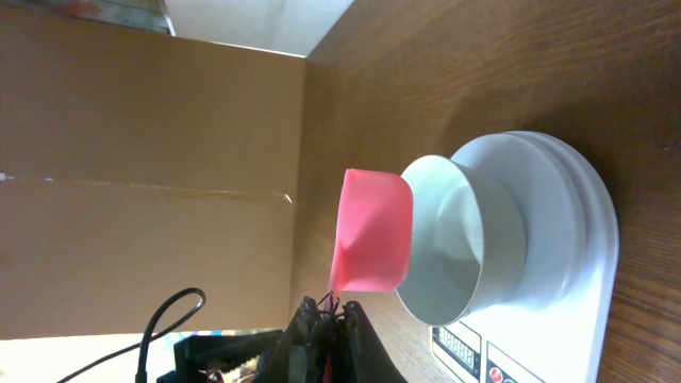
the point at 326,189 z distance from camera (cm)	76
the point at 279,203 or the point at 260,20 farther away	point at 279,203
the point at 30,318/the point at 416,349 closer to camera	point at 416,349
the point at 161,114–the point at 30,318 distance (cm)	60
the point at 161,114 z distance from camera (cm)	91
est. distance the point at 416,349 to the point at 279,203 (cm)	69
the point at 317,16 depth from viewpoint (cm)	74
the point at 326,189 ↔ the point at 260,20 distance (cm)	41
